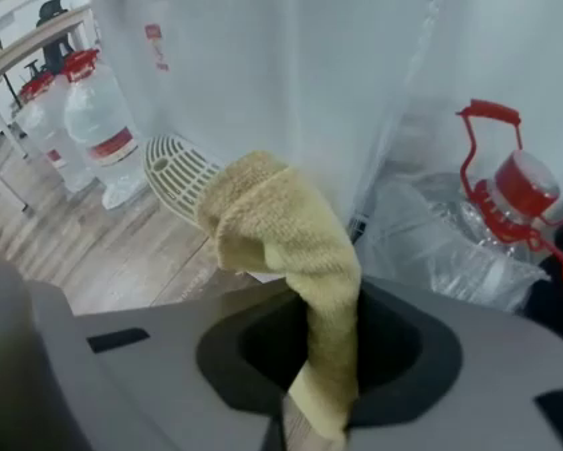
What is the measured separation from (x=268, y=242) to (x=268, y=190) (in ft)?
0.072

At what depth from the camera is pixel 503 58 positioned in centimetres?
9.3

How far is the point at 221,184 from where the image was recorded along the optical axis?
0.092m

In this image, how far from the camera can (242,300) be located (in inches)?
3.37

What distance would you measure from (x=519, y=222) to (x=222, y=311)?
22.0 centimetres

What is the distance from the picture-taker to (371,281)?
91 millimetres

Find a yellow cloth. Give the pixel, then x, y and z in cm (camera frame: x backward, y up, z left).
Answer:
(285,242), at (-8.5, -0.7, -0.2)

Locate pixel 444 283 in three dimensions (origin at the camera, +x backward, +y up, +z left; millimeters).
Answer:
(-145, -60, -141)

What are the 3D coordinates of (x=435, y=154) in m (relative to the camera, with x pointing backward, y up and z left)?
(-0.259, 0.112, -0.257)

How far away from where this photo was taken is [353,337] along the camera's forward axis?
96 millimetres

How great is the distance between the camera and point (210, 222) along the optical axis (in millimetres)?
96

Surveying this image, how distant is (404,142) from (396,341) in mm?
328

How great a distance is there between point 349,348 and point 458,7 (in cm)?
35.6

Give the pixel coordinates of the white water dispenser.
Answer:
(238, 0)

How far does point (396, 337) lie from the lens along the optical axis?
0.067 metres

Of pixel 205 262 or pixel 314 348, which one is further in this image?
pixel 205 262

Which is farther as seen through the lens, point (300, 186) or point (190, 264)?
point (190, 264)

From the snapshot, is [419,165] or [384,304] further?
[419,165]

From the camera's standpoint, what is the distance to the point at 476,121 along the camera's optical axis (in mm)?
177
